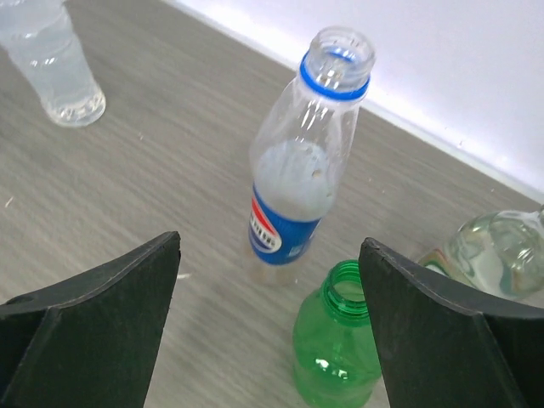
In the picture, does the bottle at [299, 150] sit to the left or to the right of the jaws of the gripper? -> right
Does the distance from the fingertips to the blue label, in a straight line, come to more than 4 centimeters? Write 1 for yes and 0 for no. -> 1
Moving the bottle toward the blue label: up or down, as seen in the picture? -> down
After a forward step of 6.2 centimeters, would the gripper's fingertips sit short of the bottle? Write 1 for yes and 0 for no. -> 0
